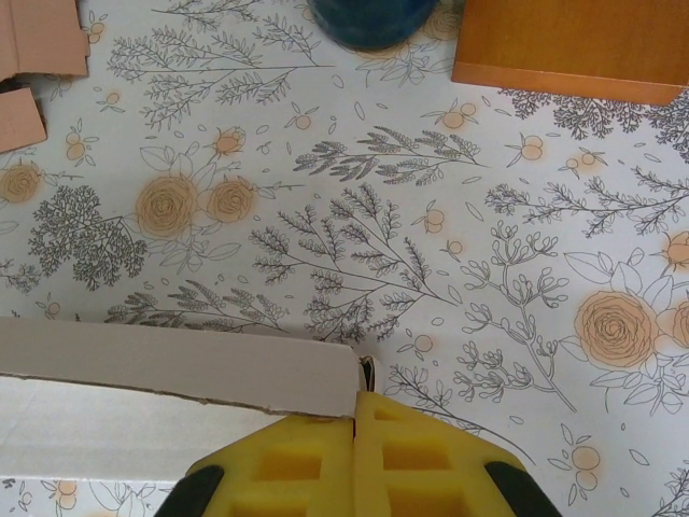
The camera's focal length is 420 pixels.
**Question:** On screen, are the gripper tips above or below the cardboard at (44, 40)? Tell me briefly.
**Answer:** The gripper tips appear below the cardboard at (44, 40) in the picture.

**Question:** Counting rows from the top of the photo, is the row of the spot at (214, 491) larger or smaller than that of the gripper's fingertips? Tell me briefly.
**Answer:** The row number is larger for the spot at (214, 491).

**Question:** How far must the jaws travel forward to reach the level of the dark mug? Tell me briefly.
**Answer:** 20.0 centimetres in the pointing direction.

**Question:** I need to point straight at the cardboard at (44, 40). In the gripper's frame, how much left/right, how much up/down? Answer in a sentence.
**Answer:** Move 19.9 centimetres left and 8.6 centimetres up.

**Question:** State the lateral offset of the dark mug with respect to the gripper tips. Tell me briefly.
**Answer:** 0.7 centimetres right or so.

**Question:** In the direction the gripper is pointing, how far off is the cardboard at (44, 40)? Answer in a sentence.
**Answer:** The cardboard at (44, 40) is 24.2 centimetres ahead.

